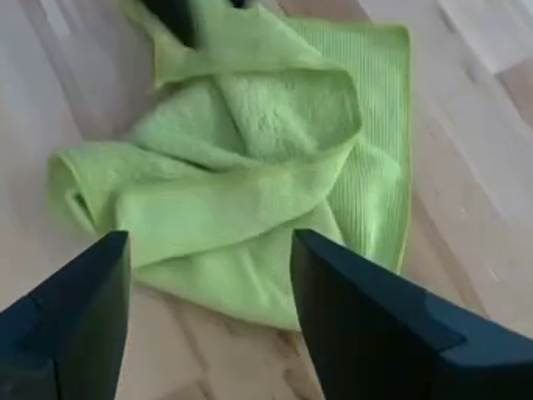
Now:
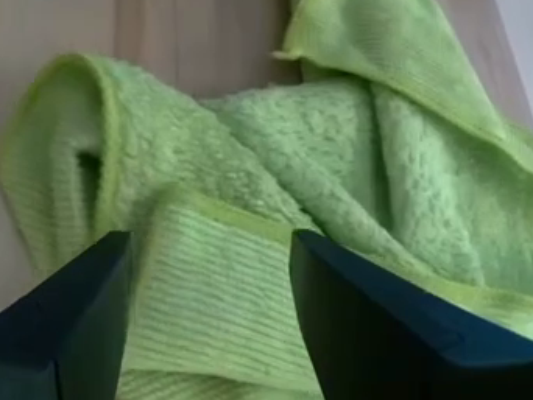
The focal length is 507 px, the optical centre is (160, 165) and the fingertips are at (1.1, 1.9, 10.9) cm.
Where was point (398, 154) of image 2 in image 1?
[234, 107]
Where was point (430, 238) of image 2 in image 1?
[267, 144]
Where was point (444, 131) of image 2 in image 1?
[265, 75]
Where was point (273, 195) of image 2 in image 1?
[169, 166]
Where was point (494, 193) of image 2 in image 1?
[326, 86]
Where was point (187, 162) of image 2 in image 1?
[122, 172]
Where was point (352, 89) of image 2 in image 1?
[203, 82]
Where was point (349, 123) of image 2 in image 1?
[206, 103]
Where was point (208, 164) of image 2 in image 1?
[131, 168]
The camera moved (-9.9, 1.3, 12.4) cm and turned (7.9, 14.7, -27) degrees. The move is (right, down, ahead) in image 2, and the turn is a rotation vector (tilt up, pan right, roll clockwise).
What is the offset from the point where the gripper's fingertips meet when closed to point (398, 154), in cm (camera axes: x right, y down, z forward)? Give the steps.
In image 1: (234, 107)
Lens distortion: small
With the camera's turn undone = (234, 107) rotated by (-7.9, -14.7, 27) degrees = (110, 184)
Parallax in x = 110 - 398 = -288 px
Pixels from centre = 110 - 160 = -50 px
Depth = (focal length * move right - pixels from centre * move ahead) / parallax = (507 * (-9.9) - (-50) * 12.4) / (-288) = (-5019.3 - (-620)) / (-288) = -4399.3 / (-288) = 15.3 cm
Right of the camera = (x - centre x) * depth / focal length = (398 - 160) * 15.3 / 507 = 7.2 cm
Down from the camera = (y - centre y) * depth / focal length = (154 - 165) * 15.3 / 507 = -0.3 cm
From the fingertips = (right, down, depth) - fingertips = (7.2, -0.3, 15.3) - (1.1, 1.9, 10.9) = (6.1, -2.2, 4.4) cm
Between the fingers? no
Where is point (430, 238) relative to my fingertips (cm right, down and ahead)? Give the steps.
In image 1: (267, 144)
Lens distortion: small
With the camera's turn undone = (267, 144) rotated by (-7.9, -14.7, 27) degrees = (122, 232)
Parallax in x = 122 - 430 = -308 px
Pixels from centre = 122 - 160 = -38 px
Depth = (focal length * move right - pixels from centre * move ahead) / parallax = (507 * (-9.9) - (-38) * 12.4) / (-308) = (-5019.3 - (-471.2)) / (-308) = -4548.1 / (-308) = 14.8 cm
Right of the camera = (x - centre x) * depth / focal length = (430 - 160) * 14.8 / 507 = 7.9 cm
Down from the camera = (y - centre y) * depth / focal length = (238 - 165) * 14.8 / 507 = 2.1 cm
From the fingertips = (right, down, depth) - fingertips = (7.9, 2.1, 14.8) - (1.1, 1.9, 10.9) = (6.8, 0.2, 3.9) cm
Between the fingers? no
